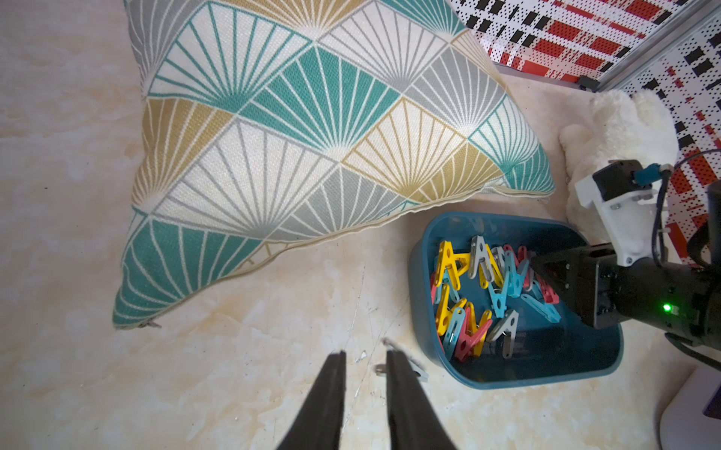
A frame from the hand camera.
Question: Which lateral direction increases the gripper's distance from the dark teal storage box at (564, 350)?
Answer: left

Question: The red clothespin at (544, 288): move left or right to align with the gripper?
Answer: left

